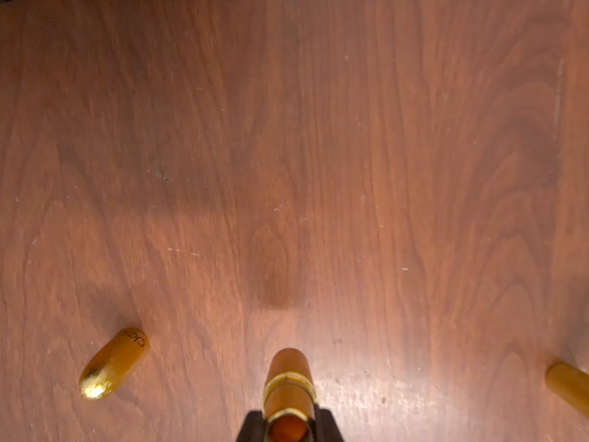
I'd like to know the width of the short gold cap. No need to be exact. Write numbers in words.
Eighteen millimetres.

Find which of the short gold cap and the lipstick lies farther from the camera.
The short gold cap.

